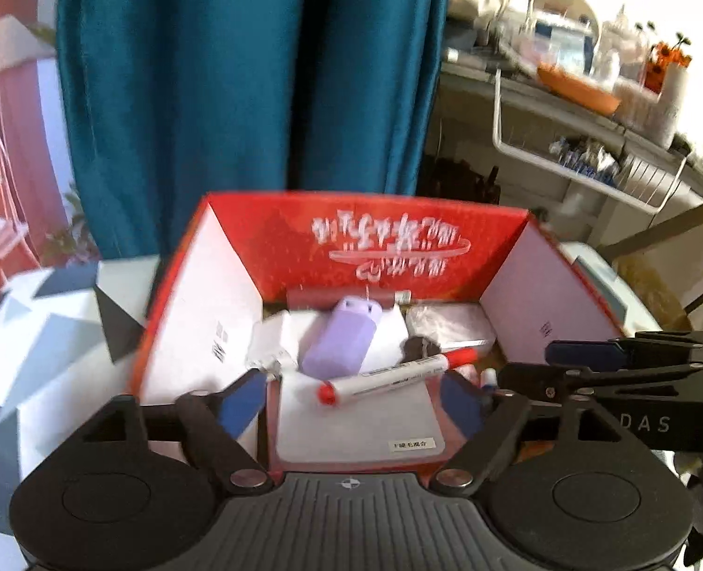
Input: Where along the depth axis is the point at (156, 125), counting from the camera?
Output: 28.4 cm
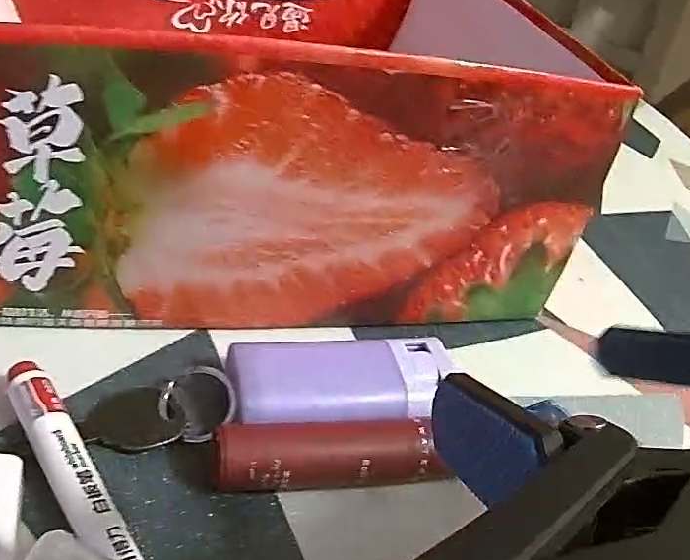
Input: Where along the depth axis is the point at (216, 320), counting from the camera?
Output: 30.2 cm
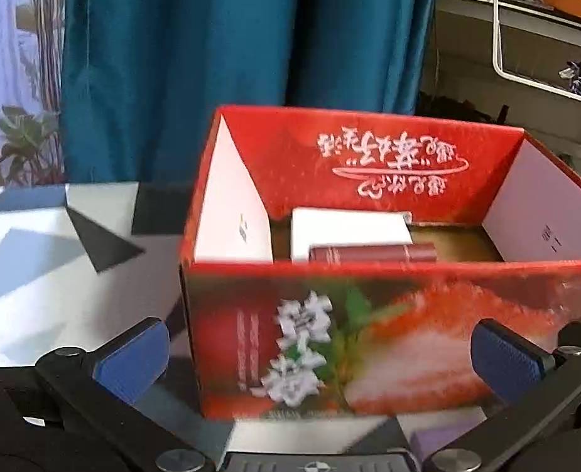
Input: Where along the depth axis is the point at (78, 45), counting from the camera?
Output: 40.7 cm
